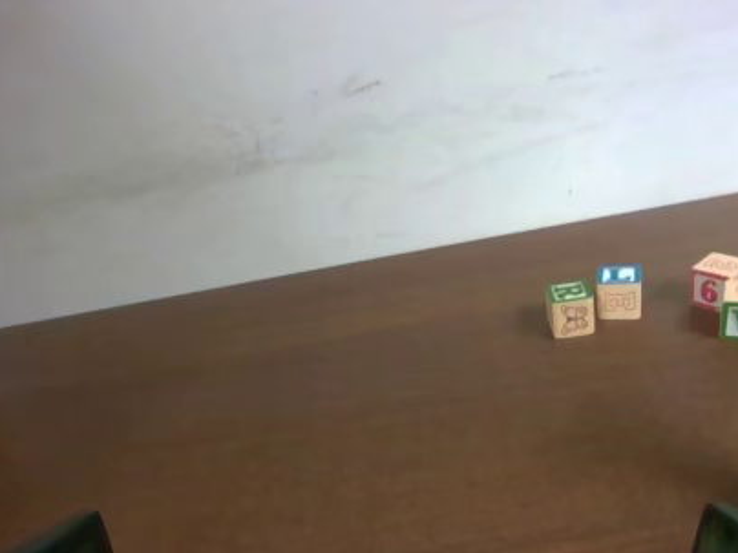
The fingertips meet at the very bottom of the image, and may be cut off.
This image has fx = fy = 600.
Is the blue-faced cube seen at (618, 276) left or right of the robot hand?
Right.

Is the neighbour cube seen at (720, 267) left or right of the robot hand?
Right.

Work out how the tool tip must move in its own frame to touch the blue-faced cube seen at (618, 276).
Right by 0.155 m / down by 0.084 m / forward by 0.338 m.

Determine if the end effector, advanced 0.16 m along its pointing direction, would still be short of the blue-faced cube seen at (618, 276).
Yes.

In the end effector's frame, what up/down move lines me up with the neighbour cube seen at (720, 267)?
Down by 0.072 m.

